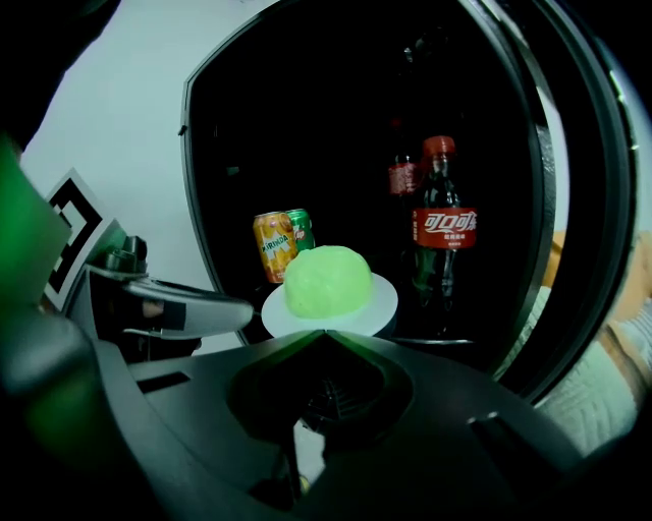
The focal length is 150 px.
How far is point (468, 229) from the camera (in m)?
0.097
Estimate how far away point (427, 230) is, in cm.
11.7
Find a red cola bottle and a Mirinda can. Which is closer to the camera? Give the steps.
Red cola bottle: at (442, 225), depth ≈ 10.5 cm
Mirinda can: at (272, 228), depth ≈ 22.3 cm
Depths: 10.5 < 22.3
Answer: red cola bottle
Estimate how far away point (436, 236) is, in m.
0.111
